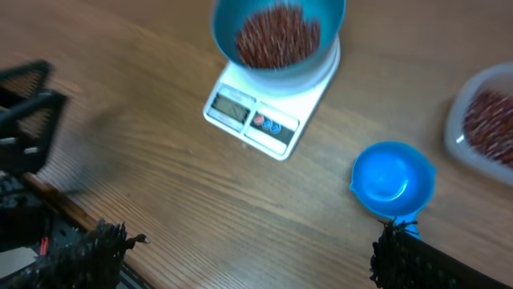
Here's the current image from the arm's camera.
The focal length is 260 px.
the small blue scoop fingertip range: 0.30 m
